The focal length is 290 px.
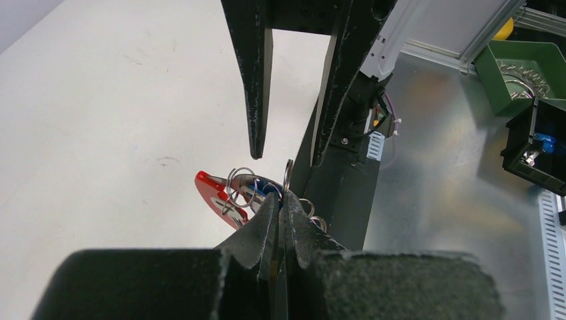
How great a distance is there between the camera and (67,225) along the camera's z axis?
487 millimetres

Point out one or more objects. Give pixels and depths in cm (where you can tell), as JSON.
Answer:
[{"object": "red clip", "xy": [212, 192]}, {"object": "green bin", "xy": [518, 76], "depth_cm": 73.8}, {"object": "black bin", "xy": [543, 143], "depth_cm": 64.8}]

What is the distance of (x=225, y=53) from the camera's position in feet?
2.295

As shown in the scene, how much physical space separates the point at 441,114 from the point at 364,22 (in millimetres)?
653

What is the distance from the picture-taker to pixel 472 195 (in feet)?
1.920

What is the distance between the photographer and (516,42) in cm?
73.3

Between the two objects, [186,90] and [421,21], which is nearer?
[186,90]

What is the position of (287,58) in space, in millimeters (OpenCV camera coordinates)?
(2, -257, 711)

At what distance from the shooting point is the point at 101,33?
69.5cm

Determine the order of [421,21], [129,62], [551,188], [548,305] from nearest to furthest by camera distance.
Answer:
[548,305] < [551,188] < [129,62] < [421,21]

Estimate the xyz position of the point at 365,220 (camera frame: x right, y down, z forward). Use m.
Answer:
(0.146, 0.106, 0.535)

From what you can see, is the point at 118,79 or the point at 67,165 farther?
the point at 118,79

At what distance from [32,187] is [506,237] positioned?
2.902ft

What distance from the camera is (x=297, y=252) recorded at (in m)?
0.074

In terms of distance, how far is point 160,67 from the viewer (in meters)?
0.663

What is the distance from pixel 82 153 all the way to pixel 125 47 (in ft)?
0.943

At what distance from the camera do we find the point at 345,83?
134 mm

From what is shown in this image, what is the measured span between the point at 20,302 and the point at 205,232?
0.283m
